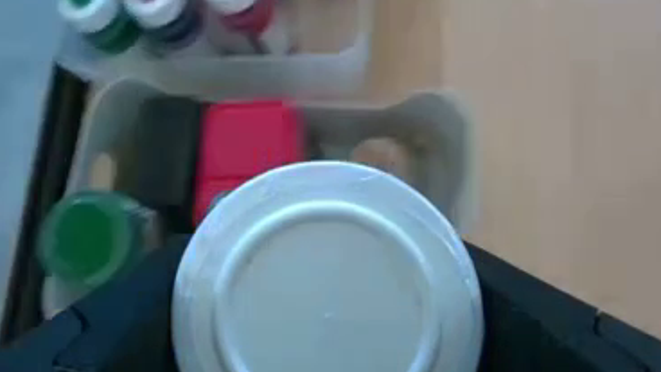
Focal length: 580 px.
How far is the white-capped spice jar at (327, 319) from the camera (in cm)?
8.4
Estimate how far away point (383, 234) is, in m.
0.083
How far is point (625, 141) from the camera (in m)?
0.313
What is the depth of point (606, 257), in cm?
29.9
